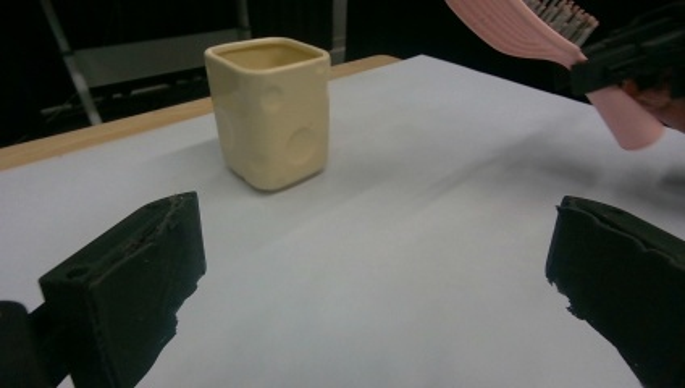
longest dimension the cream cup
approximately 5.4 inches

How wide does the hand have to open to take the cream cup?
approximately 3.9 inches

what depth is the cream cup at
approximately 10.3 inches

